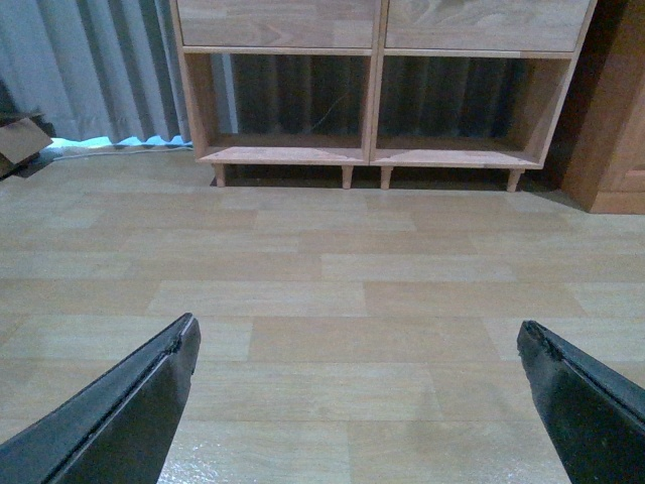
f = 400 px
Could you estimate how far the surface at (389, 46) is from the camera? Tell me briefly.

It's 1.152 metres away.

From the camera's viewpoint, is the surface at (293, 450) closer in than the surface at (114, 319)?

Yep

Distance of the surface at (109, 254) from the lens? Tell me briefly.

Approximately 1.029 metres.

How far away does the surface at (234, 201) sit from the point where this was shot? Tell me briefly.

1.305 metres from the camera.

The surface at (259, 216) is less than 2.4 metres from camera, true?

Yep

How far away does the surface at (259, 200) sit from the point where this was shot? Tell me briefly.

I'd say 1.316 metres.

